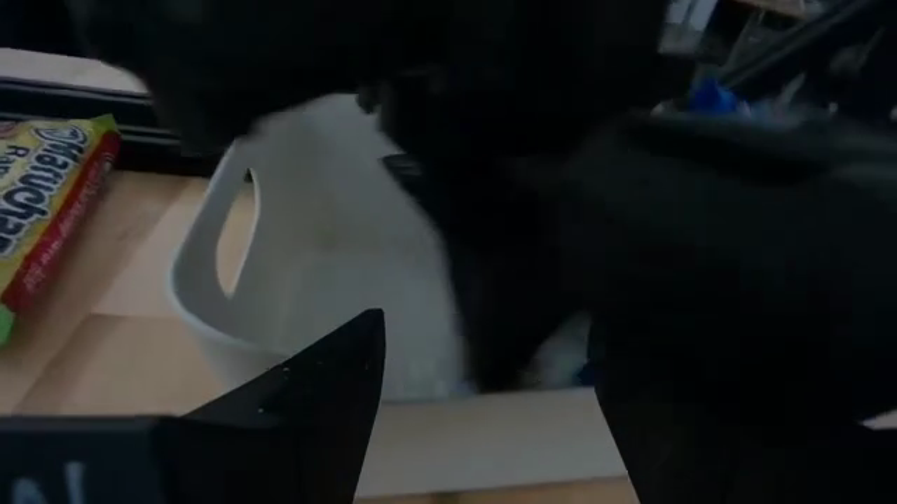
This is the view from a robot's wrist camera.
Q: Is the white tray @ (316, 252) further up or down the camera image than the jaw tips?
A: Up.
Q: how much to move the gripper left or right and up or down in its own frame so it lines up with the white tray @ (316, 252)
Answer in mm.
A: 79 mm to the left, then 21 mm down.
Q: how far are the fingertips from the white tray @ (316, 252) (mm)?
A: ~145 mm.
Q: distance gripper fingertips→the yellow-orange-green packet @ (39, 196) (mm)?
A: ~201 mm.
